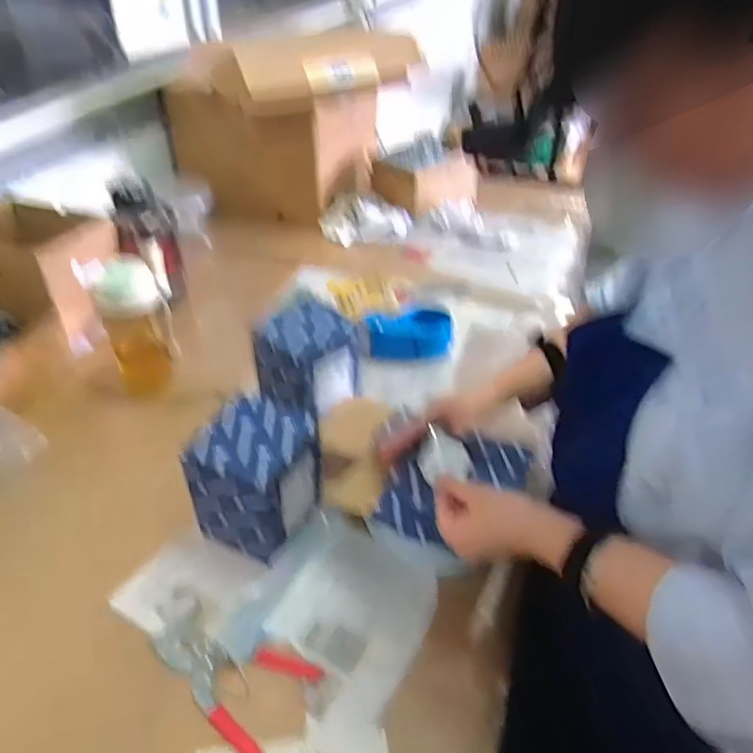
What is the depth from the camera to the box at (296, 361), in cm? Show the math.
Opposite edges: (313, 295), (314, 416)
True size parallel to the image plane ≈ 16.4 cm
Size in pixels = √((314 - 313)² + (416 - 295)²) = 121 px
Focal length ≈ 610 px
Distance = focal length × true size / size in pixels = 610 × 16.4 / 121 = 82.7 cm
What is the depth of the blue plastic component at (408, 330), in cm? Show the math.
Opposite edges: (368, 337), (453, 331)
True size parallel to the image plane ≈ 13.3 cm
Size in pixels = √((453 - 368)² + (337 - 331)²) = 85 px
Distance = focal length × true size / size in pixels = 610 × 13.3 / 85 = 95.4 cm
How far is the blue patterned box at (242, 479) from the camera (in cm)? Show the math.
Opposite edges: (257, 394), (257, 561)
True size parallel to the image plane ≈ 18.3 cm
Size in pixels = 561 - 394 = 167 px
Distance = focal length × true size / size in pixels = 610 × 18.3 / 167 = 66.8 cm
